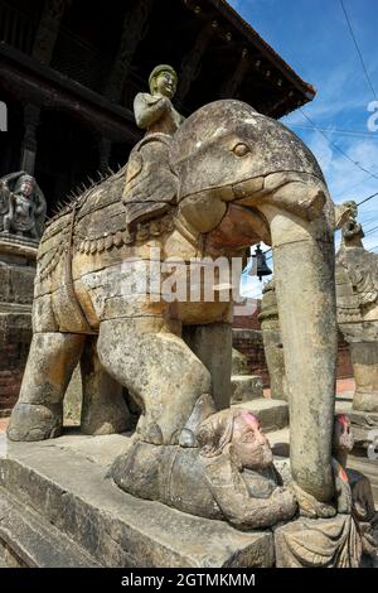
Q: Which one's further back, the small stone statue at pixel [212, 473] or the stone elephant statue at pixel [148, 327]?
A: Between the small stone statue at pixel [212, 473] and the stone elephant statue at pixel [148, 327], the one lying at greater depth is the stone elephant statue.
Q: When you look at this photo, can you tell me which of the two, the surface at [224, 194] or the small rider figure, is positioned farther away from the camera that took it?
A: Of the surface at [224, 194] and the small rider figure, the more distant from the viewpoint is the small rider figure.
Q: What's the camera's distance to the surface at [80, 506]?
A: The surface at [80, 506] is at a depth of 2.27 m.
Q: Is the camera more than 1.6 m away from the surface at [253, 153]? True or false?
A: True
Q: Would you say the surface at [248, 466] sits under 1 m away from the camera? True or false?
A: False
